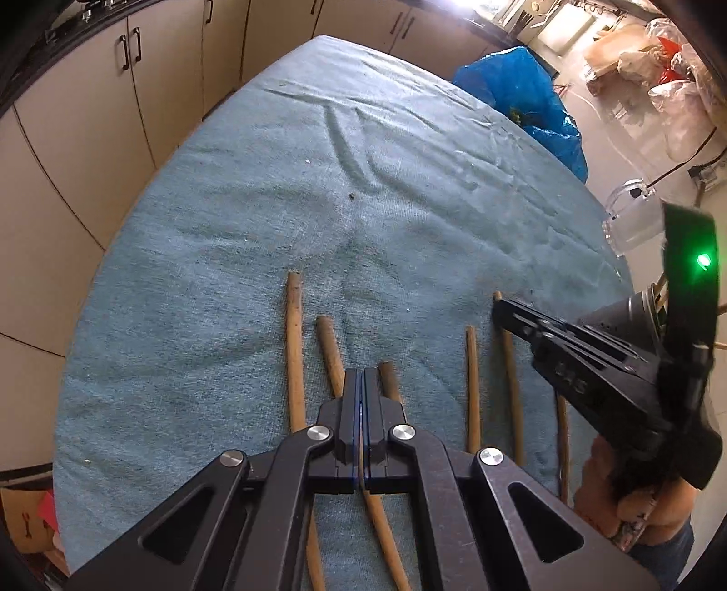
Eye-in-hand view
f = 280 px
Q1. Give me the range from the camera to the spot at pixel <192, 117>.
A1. 86.9 centimeters

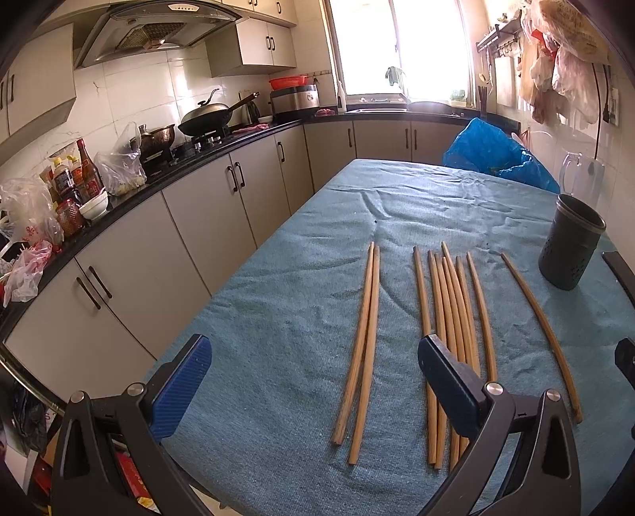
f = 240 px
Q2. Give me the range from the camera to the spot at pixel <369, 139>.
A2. 137.1 centimeters

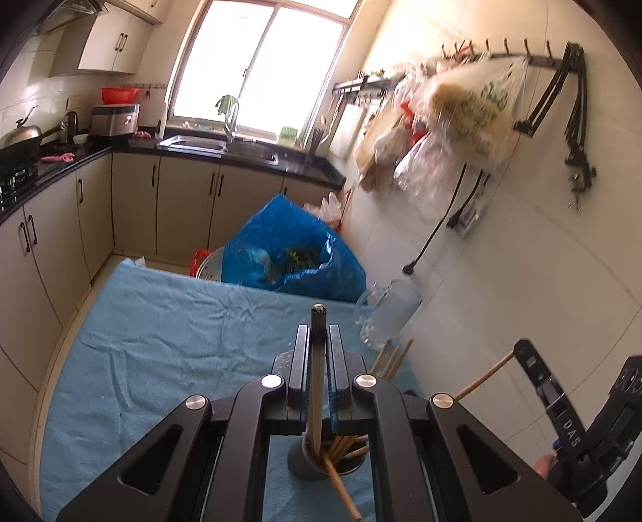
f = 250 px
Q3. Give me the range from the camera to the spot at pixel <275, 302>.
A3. 54.7 centimeters

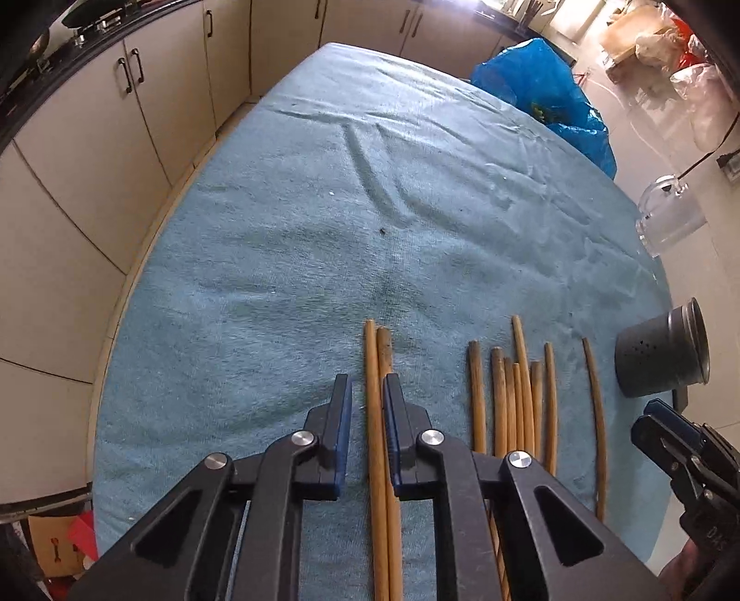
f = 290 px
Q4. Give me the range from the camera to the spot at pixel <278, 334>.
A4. 13.9 centimeters

